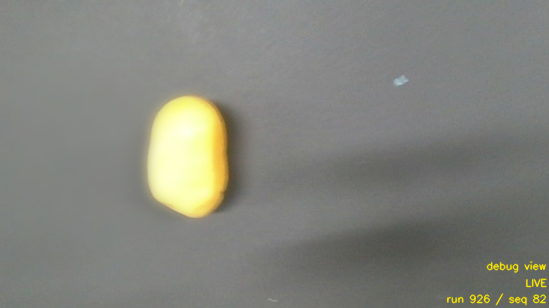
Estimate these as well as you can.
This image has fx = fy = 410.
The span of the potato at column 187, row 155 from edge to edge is 60 mm.
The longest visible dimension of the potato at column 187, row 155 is 95 mm.
